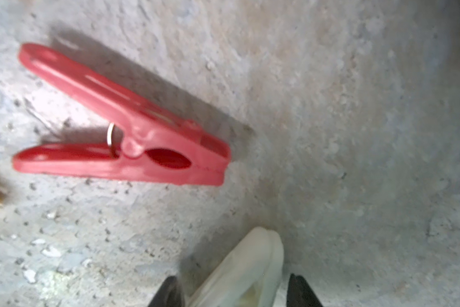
Input: Trimming the picture from its left side, which would disappear sooner: the red clothespin seen at (133, 140) or the white clothespin seen at (241, 292)?
Output: the red clothespin
Input: To push the red clothespin seen at (133, 140) away from the white clothespin seen at (241, 292), should I put my hand on the left or right side of the red clothespin seen at (133, 140), as seen from the camera?
Output: right
Input: If you index the photo as a matrix with rows counted from the top, does the red clothespin seen at (133, 140) sit in an earlier row than the white clothespin seen at (241, 292)?
Output: yes
